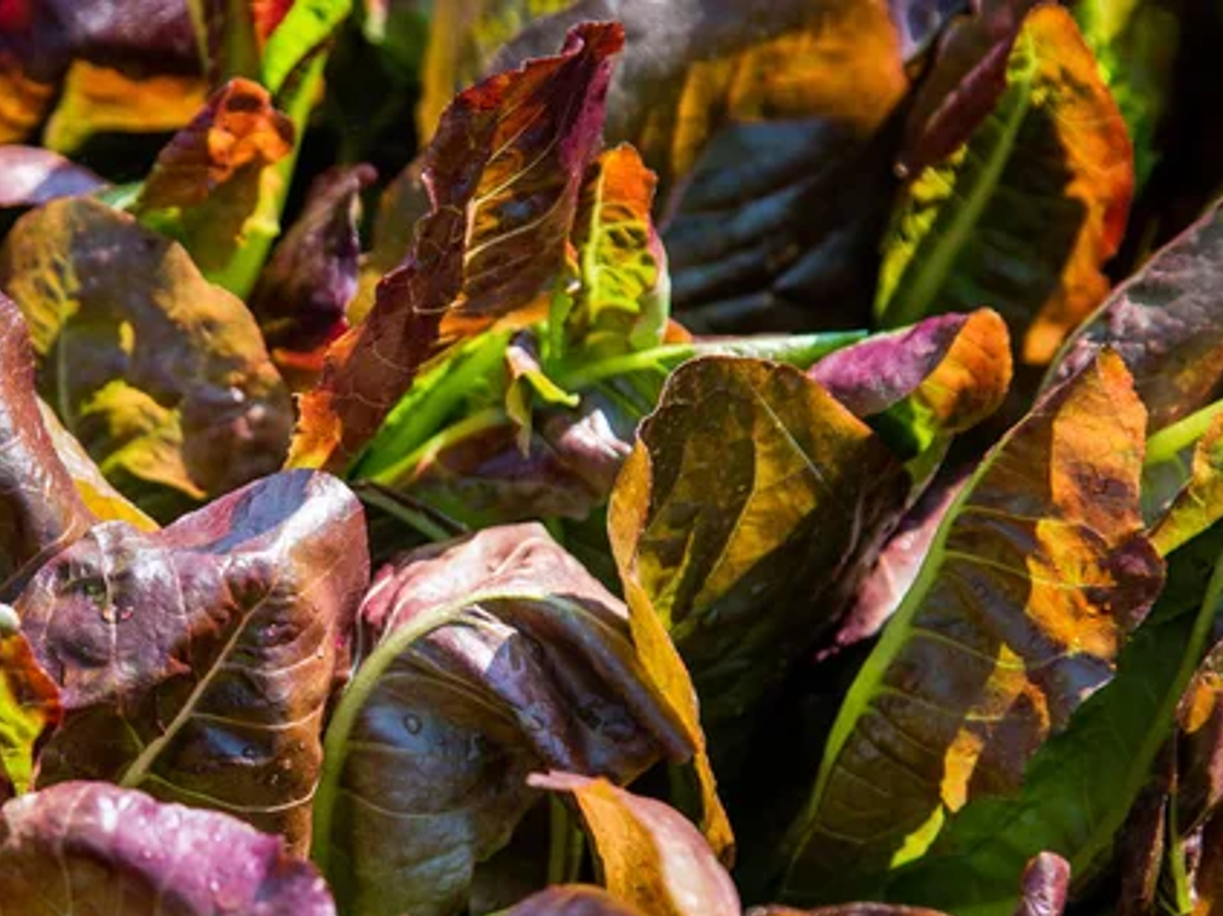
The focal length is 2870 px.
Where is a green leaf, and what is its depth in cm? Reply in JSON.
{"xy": [990, 637], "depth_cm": 61.3}
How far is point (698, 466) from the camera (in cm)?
62.1
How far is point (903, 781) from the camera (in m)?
0.625
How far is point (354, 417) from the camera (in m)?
0.634
